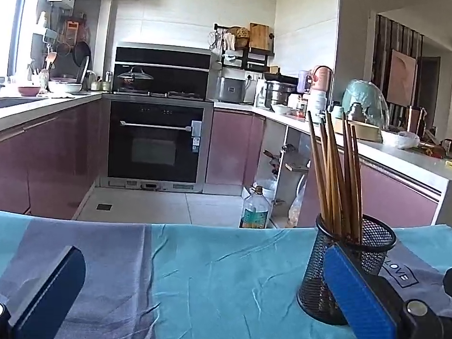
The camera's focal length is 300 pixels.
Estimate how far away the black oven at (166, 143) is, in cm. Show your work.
True span ≈ 86.5 cm
Edges: (109, 139), (208, 147)
Span in the image = √((208 - 109)² + (147 - 139)²) = 99 px
Depth = focal length × true span / span in the image = 300 × 86.5 / 99 = 262.1 cm
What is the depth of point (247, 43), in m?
2.881
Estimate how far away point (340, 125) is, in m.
1.308
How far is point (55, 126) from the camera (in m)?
1.199
